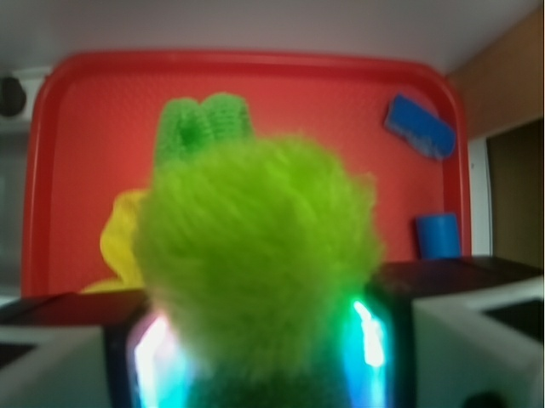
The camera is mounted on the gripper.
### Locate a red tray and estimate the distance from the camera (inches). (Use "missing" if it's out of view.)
(85, 127), 10 in

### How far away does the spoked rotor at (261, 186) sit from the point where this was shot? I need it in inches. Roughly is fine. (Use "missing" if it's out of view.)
missing

